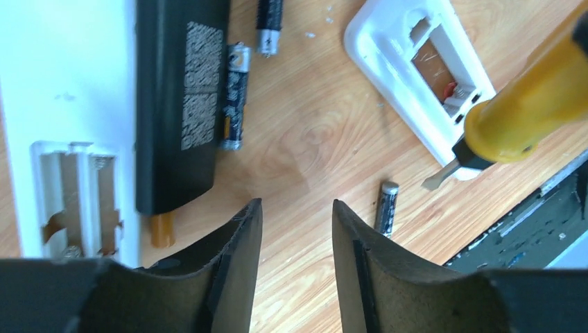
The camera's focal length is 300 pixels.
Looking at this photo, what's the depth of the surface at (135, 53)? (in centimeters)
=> 8.8
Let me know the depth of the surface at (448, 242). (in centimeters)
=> 23.8
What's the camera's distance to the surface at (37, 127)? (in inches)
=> 3.5
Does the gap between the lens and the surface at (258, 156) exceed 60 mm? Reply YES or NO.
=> YES
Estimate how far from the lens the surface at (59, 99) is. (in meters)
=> 0.087
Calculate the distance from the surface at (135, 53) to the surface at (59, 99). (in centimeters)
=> 2.6
